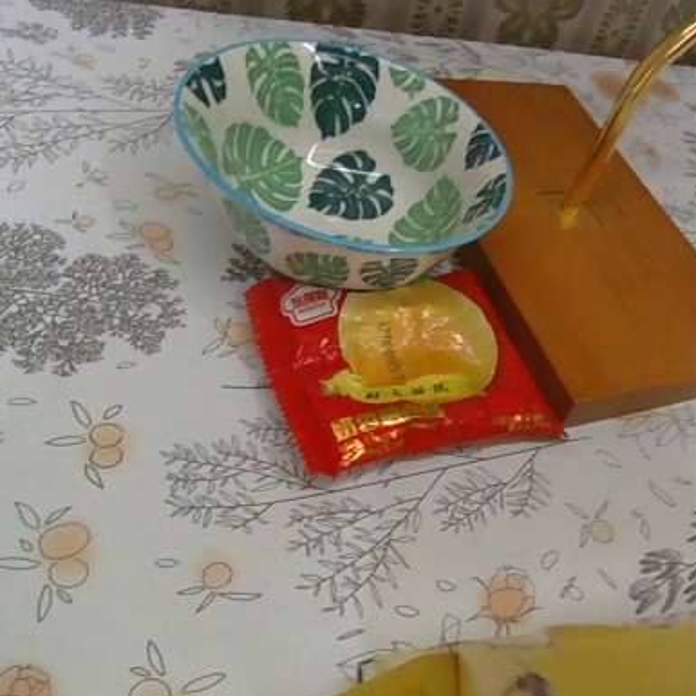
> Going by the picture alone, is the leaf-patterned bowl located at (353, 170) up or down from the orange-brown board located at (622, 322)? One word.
up
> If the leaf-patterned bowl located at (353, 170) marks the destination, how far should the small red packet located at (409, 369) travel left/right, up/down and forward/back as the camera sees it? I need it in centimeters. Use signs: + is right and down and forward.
-2.8, -9.2, 5.4
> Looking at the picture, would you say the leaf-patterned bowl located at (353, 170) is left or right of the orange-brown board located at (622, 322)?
left
